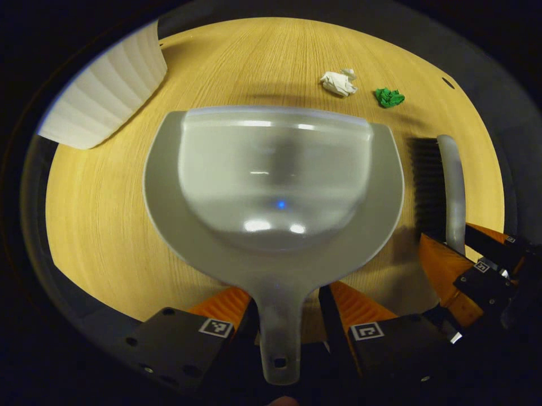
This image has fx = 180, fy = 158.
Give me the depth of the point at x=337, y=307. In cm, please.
8.8
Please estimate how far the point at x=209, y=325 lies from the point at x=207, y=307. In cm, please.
2.6
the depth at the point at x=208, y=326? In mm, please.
66
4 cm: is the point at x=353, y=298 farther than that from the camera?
Yes.
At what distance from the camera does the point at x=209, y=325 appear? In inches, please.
2.6
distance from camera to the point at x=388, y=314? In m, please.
0.069
